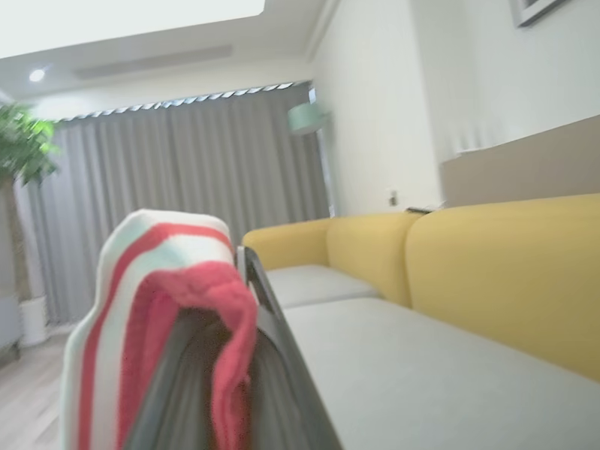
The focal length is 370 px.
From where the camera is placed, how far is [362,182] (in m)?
2.884

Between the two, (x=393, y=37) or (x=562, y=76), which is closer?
(x=562, y=76)

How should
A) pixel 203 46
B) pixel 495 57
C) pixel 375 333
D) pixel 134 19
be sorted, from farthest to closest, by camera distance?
pixel 203 46
pixel 134 19
pixel 495 57
pixel 375 333

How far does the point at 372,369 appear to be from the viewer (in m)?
0.870

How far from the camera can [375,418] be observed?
681mm

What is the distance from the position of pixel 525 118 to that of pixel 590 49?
1.153ft

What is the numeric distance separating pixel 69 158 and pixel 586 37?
3.773 m

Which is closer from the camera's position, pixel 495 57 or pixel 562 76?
pixel 562 76

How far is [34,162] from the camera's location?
254.3 cm

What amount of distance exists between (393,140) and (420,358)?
1.615 metres

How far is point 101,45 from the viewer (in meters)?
2.779

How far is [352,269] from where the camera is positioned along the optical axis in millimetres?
2281

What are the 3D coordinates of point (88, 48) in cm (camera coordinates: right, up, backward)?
(-173.6, 148.3, -277.4)

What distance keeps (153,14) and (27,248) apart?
240.6cm

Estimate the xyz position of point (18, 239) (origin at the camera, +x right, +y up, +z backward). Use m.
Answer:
(-2.262, -0.115, -2.585)

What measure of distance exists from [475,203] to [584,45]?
645 millimetres

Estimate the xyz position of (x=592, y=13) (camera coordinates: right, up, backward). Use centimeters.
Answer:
(96.7, 70.5, -137.0)

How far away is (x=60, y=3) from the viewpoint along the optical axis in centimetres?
223.0

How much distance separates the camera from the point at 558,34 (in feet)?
4.939

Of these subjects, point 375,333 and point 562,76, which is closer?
point 375,333

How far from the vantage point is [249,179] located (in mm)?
3668

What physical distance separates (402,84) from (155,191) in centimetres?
244.7

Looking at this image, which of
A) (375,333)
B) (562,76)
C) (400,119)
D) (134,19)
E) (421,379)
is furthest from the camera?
(134,19)
